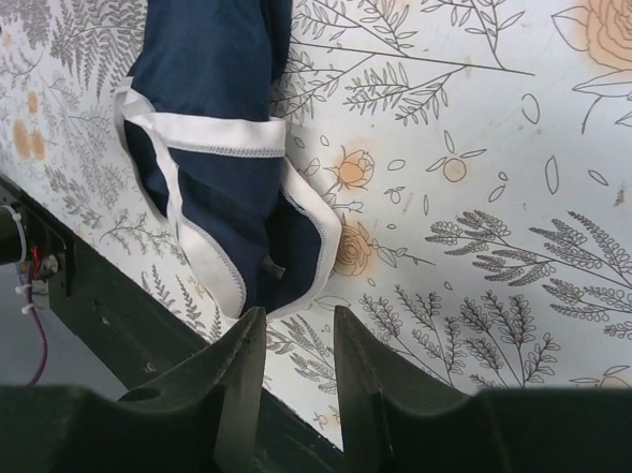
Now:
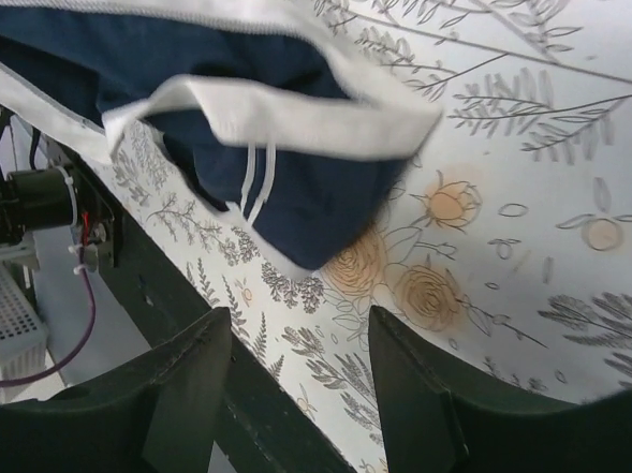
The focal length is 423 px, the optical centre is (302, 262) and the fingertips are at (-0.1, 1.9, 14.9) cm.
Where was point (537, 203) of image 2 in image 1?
[410, 156]
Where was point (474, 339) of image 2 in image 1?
[385, 273]
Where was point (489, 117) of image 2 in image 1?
[370, 99]
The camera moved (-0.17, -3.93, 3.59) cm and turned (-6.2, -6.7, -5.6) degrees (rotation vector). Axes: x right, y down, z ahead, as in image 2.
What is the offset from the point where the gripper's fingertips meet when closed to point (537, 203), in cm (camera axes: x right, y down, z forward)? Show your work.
Match in image 1: (410, 156)
Lens distortion: small
Without the rotation = (410, 156) rotated by (6.2, 6.7, 5.6) degrees = (482, 115)
Parallax in y = 115 - 203 = -88 px
Pixels from centre = 115 - 262 = -147 px
Depth = (focal length · move down - pixels from centre · move ahead) / parallax = (423 · (-3.93) - (-147) · 3.59) / (-88) = (-1662.39 - (-527.73)) / (-88) = -1134.66 / (-88) = 12.9 cm
Right of the camera = (x - centre x) · depth / focal length = (537 - 302) · 12.9 / 423 = 7.2 cm
Down from the camera = (y - centre y) · depth / focal length = (203 - 262) · 12.9 / 423 = -1.8 cm
From the fingertips = (right, down, depth) - fingertips = (7.2, -1.8, 12.9) - (-0.1, 1.9, 14.9) = (7.3, -3.7, -2.0) cm
Between the fingers? no
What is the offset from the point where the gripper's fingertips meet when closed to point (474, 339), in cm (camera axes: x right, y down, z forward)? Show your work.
Match in image 1: (385, 273)
Lens distortion: small
Without the rotation = (385, 273) rotated by (6.2, 6.7, 5.6) degrees = (439, 238)
Parallax in y = 238 - 339 = -101 px
Pixels from centre = 238 - 262 = -24 px
Depth = (focal length · move down - pixels from centre · move ahead) / parallax = (423 · (-3.93) - (-24) · 3.59) / (-101) = (-1662.39 - (-86.16)) / (-101) = -1576.23 / (-101) = 15.6 cm
Right of the camera = (x - centre x) · depth / focal length = (474 - 302) · 15.6 / 423 = 6.3 cm
Down from the camera = (y - centre y) · depth / focal length = (339 - 262) · 15.6 / 423 = 2.8 cm
From the fingertips = (right, down, depth) - fingertips = (6.3, 2.8, 15.6) - (-0.1, 1.9, 14.9) = (6.4, 0.9, 0.7) cm
Between the fingers? no
